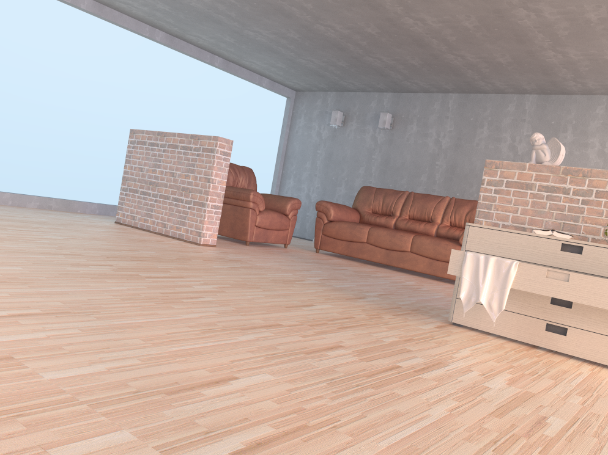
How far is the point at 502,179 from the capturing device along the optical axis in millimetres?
3528

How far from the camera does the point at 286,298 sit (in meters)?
3.14

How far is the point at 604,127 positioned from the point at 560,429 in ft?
19.2

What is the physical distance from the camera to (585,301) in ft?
8.51

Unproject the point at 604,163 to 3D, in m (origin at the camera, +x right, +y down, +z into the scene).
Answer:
(3.57, -0.76, 6.44)

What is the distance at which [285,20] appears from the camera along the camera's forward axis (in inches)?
228

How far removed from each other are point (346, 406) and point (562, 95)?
645cm

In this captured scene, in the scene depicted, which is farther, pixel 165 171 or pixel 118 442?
pixel 165 171

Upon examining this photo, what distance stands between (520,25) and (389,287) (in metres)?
2.64

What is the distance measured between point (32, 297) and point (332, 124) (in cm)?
699

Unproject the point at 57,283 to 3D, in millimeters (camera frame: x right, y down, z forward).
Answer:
(-1126, 257, 2484)

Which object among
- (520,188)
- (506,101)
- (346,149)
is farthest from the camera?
(346,149)

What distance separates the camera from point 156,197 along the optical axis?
5617 mm

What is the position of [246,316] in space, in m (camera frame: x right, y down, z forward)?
(-0.26, 0.41, 2.48)

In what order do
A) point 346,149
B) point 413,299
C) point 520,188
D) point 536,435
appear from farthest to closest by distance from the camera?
point 346,149, point 413,299, point 520,188, point 536,435

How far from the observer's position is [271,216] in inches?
246

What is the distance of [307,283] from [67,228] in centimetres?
226

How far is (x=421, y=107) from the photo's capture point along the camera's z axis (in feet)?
26.0

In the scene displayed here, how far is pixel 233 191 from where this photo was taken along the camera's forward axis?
19.9 feet

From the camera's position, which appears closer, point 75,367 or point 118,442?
point 118,442

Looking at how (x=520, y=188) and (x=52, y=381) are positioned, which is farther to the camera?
(x=520, y=188)

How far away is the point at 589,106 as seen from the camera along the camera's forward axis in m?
6.58

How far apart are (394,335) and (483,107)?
18.3 ft
